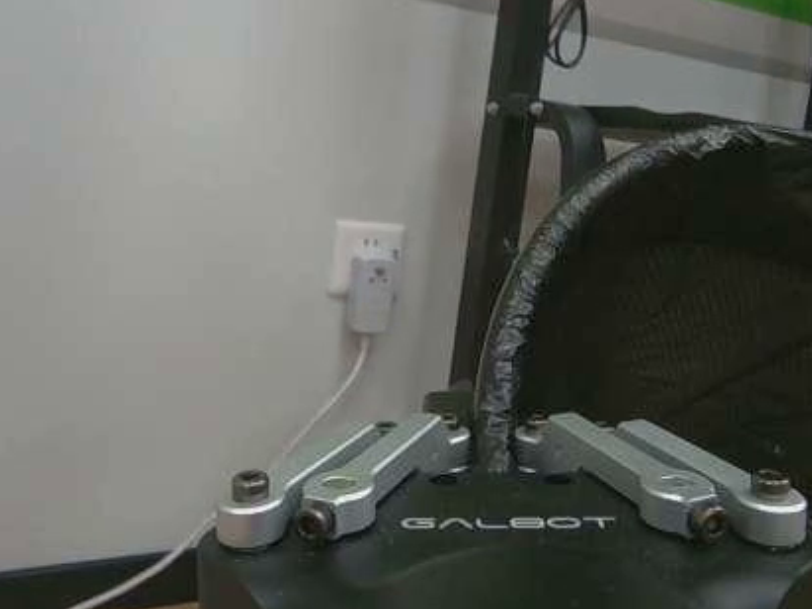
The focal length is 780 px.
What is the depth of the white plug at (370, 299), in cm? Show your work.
True size: about 8.3 cm
Edge pixels: (366, 332), (376, 258)
Size in pixels = sqrt((376 - 366)^2 + (332 - 258)^2) = 75 px
Distance = focal length * true size / size in pixels = 780 * 8.3 / 75 = 86.3 cm
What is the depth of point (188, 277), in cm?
80.5
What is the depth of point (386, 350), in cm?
92.3
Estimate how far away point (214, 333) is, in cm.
82.5
